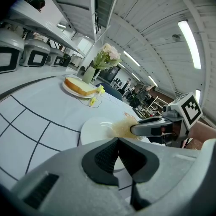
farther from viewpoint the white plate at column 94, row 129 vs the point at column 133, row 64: the point at column 133, row 64
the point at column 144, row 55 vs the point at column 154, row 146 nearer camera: the point at column 154, row 146
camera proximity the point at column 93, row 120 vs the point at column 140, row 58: the point at column 93, row 120
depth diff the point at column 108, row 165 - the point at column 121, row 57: -367 centimeters
